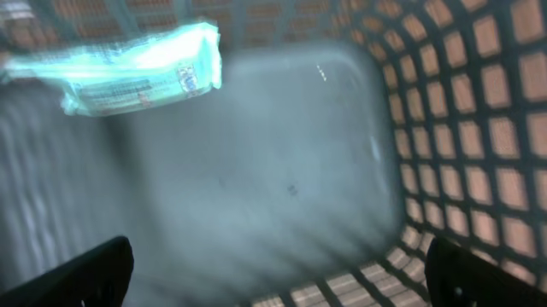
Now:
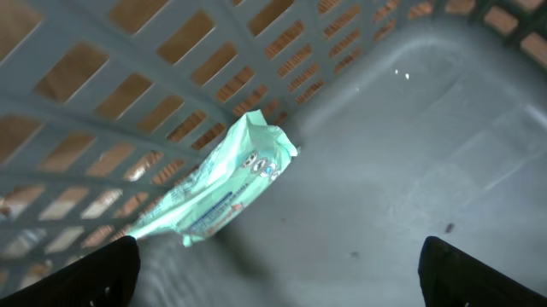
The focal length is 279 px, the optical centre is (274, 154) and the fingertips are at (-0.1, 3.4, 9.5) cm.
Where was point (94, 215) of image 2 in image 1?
out of view
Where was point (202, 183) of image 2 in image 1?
[130, 62]
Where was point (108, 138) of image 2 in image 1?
out of view
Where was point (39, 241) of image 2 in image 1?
out of view
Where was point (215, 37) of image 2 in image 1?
out of view
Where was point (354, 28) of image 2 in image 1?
[313, 17]
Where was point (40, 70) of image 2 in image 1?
out of view
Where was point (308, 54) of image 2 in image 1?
[277, 11]
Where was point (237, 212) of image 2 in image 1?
[141, 108]
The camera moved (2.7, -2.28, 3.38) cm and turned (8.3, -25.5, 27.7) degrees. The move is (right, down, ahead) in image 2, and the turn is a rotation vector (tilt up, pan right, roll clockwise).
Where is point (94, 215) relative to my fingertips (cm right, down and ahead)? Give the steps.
In image 1: out of view, so can't triangulate
Estimated depth ≈ 17.3 cm
Right of the camera = (x - centre x) * depth / focal length = (94 - 274) * 17.3 / 279 = -11.2 cm
Down from the camera = (y - centre y) * depth / focal length = (215 - 154) * 17.3 / 279 = 3.8 cm
From the fingertips = (right, down, depth) - fingertips = (-11.2, 3.8, 17.3) - (-0.1, 3.4, 9.5) = (-11.1, 0.4, 7.8) cm
Between the fingers? no
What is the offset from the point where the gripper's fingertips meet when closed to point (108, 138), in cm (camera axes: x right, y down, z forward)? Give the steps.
In image 1: out of view, so can't triangulate
Estimated depth ≈ 12.9 cm
Right of the camera = (x - centre x) * depth / focal length = (108 - 274) * 12.9 / 279 = -7.7 cm
Down from the camera = (y - centre y) * depth / focal length = (138 - 154) * 12.9 / 279 = -0.7 cm
From the fingertips = (right, down, depth) - fingertips = (-7.7, -0.7, 12.9) - (-0.1, 3.4, 9.5) = (-7.6, -4.1, 3.4) cm
Between the fingers? no
